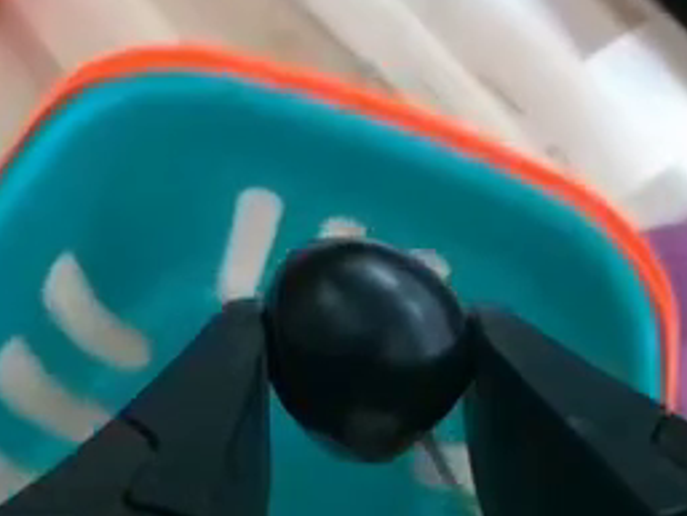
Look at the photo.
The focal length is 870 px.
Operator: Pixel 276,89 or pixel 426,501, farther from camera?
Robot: pixel 426,501
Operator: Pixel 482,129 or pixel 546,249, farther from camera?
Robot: pixel 482,129
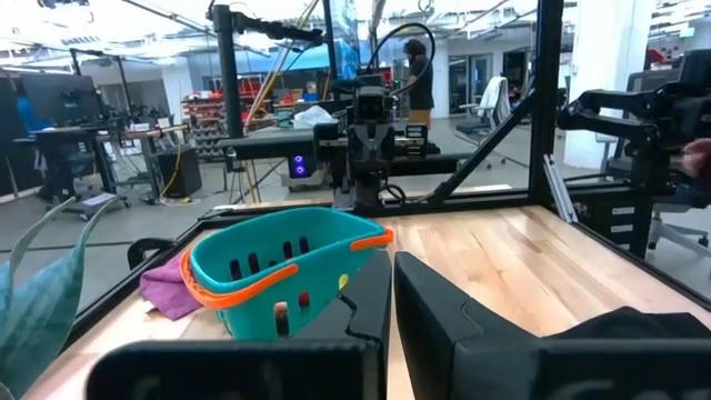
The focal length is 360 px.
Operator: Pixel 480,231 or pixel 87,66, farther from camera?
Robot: pixel 87,66
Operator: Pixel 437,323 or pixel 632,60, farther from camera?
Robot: pixel 632,60
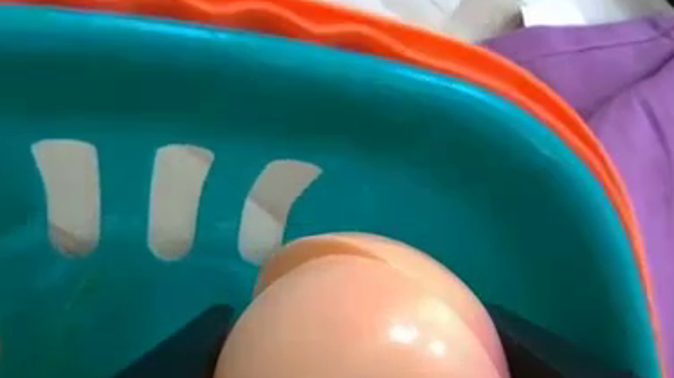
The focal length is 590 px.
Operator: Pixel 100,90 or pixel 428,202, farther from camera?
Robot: pixel 428,202
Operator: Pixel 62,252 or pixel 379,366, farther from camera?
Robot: pixel 62,252
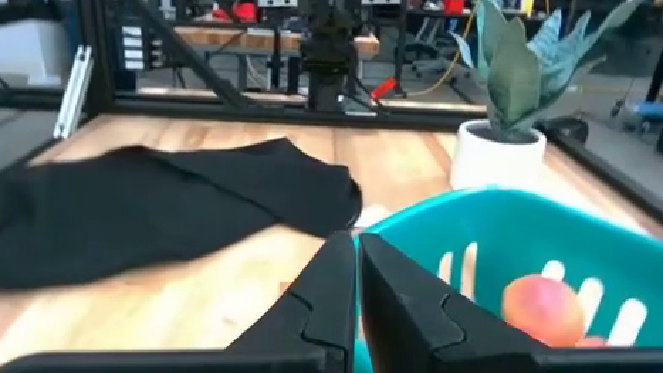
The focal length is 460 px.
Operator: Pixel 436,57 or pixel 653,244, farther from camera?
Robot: pixel 436,57
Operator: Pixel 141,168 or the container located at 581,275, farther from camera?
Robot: pixel 141,168
